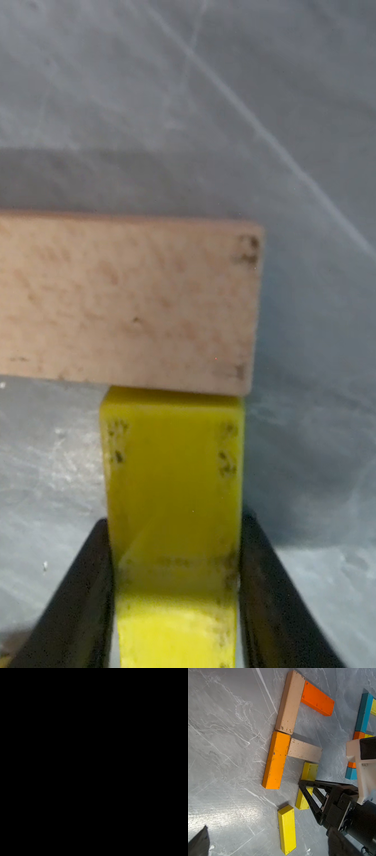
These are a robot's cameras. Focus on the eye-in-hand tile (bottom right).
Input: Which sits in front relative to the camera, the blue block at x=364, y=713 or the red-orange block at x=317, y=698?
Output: the red-orange block
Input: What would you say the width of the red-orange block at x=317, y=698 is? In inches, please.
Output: approximately 1.4 inches
